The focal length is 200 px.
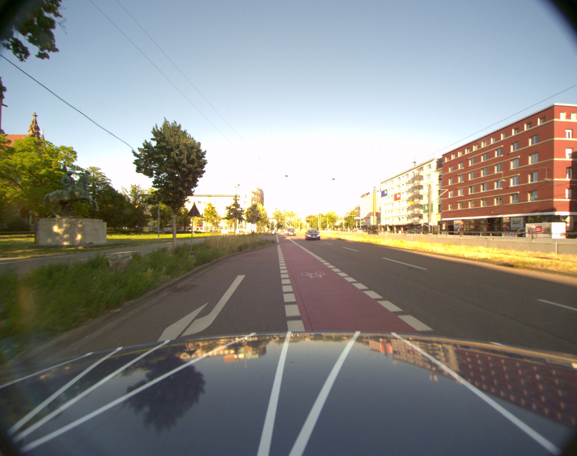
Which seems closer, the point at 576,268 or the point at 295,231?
the point at 576,268

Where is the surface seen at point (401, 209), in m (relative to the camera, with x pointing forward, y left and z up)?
(69.42, -38.39, 7.06)

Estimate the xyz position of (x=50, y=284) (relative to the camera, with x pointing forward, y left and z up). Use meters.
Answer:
(4.68, 5.52, -1.24)

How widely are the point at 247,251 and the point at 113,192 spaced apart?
52500 mm

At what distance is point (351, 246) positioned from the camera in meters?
17.5

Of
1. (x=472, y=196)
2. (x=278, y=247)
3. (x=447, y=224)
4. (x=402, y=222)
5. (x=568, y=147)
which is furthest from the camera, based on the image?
(x=402, y=222)

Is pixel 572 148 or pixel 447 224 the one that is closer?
pixel 572 148

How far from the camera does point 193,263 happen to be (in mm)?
8203

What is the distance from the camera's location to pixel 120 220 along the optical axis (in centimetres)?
4658

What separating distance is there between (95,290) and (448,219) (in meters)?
63.3

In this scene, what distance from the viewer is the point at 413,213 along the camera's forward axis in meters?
63.2

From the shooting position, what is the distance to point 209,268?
8.66 metres

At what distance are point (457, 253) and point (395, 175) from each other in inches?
2777

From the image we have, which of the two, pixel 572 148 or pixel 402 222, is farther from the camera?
pixel 402 222

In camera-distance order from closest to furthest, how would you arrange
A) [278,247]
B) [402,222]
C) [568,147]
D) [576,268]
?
[576,268] → [278,247] → [568,147] → [402,222]

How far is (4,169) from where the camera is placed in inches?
1195

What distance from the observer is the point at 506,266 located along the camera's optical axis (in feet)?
24.4

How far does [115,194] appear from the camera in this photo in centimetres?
4766

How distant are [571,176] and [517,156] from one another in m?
7.26

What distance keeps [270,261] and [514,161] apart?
50618 mm

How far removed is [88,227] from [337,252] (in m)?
16.4

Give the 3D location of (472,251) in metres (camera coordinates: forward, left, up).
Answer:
(12.33, -11.10, -1.29)

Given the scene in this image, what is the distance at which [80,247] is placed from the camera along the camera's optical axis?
12318 millimetres
